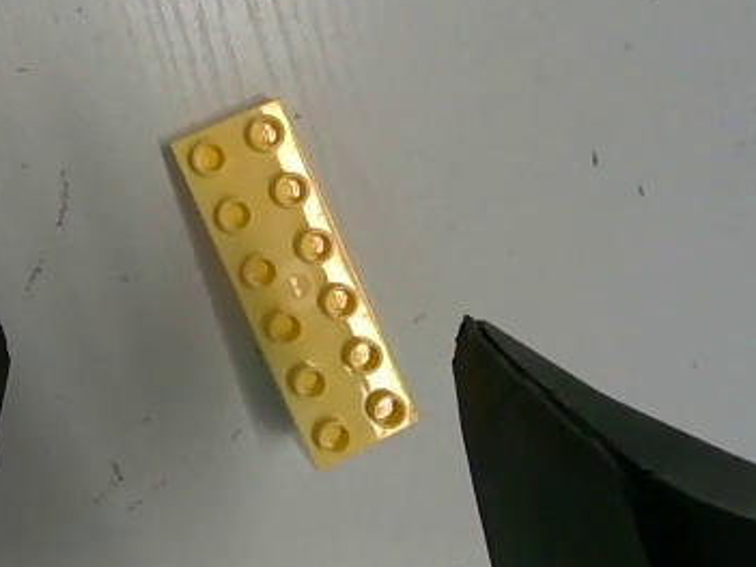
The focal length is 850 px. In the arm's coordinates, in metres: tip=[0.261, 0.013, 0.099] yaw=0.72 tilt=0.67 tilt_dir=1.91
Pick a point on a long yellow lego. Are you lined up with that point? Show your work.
Long yellow lego: at (246, 171)
Spot straight below the gripper: (148, 219)
Gap right in the image ≈ 0.024 m
Gap up in the image ≈ 0.015 m
Image right, in the arm's axes = (cos(yaw), sin(yaw)) = (cos(0.72), sin(0.72)) = (0.752, 0.659)
Image up, in the arm's axes = (-sin(yaw), cos(yaw)) = (-0.659, 0.752)
Move = gap right × image right + gap up × image up = 0.024 × (0.752, 0.659) + 0.015 × (-0.659, 0.752) = (0.008, 0.027) m
New position = tip + move = (0.261, 0.013) + (0.008, 0.027) = (0.269, 0.040) m
Distance to move = √(0.008² + 0.027²) = 0.028 m
Lined up (within 0.02 m)? 0.028 ≥ 0.02, so no
